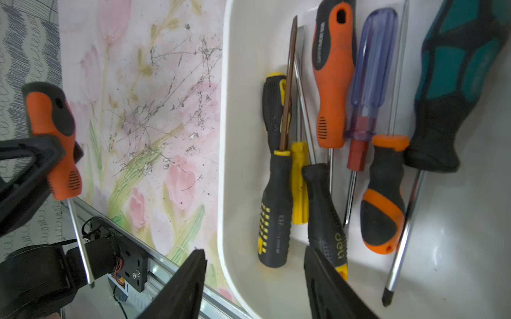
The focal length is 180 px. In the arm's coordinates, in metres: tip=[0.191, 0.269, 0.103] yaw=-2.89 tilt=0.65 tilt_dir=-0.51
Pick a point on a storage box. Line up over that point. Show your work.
Storage box: at (234, 165)
Going straight down, the gripper lands at: (289, 218)
Gap right in the picture ~ -0.038 m
Gap up in the picture ~ 0.042 m
Picture right, in the arm's axes = (cos(yaw), sin(yaw)) = (cos(-2.89), sin(-2.89)) = (-0.969, -0.249)
Picture up, in the arm's axes = (-sin(yaw), cos(yaw)) = (0.249, -0.969)
Move = gap right * picture right + gap up * picture up = -0.038 * (-0.969, -0.249) + 0.042 * (0.249, -0.969) = (0.047, -0.031) m
Target = tip + move = (0.191, 0.269) + (0.047, -0.031) = (0.238, 0.238) m
Distance to move = sqrt(0.047**2 + (-0.031)**2) = 0.056 m
Lined up already (within 0.02 m)? 0.056 >= 0.02, so no
